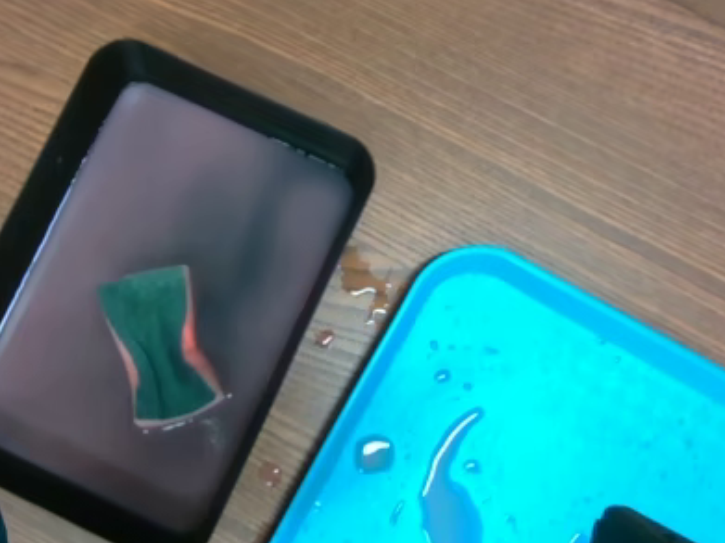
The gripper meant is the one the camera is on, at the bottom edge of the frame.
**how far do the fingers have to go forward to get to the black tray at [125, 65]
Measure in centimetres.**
34.3 cm.

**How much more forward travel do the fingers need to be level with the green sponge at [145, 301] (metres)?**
0.254 m.

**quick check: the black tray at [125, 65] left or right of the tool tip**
Left.

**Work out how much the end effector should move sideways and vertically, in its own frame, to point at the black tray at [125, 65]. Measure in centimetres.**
Left by 11.1 cm, then up by 5.0 cm.

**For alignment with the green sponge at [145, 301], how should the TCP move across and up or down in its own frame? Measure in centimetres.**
Left by 9.1 cm, then down by 7.4 cm.

